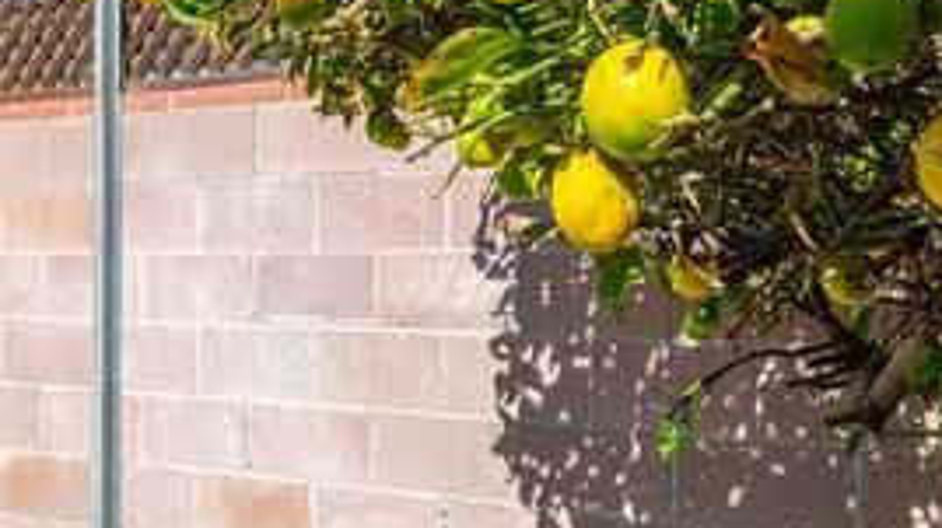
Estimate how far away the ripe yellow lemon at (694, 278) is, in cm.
152.9
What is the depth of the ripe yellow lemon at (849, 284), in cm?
146.5
